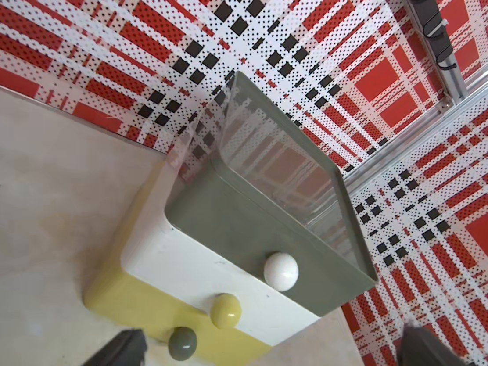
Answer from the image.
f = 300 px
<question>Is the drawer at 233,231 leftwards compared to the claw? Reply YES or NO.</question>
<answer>YES.</answer>
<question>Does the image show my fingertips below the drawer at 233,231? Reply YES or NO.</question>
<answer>YES.</answer>
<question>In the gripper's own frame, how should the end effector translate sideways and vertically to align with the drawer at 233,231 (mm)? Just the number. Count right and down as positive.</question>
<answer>(-29, 48)</answer>
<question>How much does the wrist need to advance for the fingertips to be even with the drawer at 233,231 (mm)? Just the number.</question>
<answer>121</answer>
